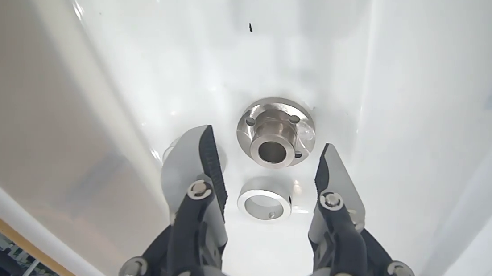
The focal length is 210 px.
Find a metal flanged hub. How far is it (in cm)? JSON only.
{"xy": [275, 135], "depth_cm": 13.3}
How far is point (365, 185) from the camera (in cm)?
18.0
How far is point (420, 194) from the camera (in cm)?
17.8
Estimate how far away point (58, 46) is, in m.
0.139
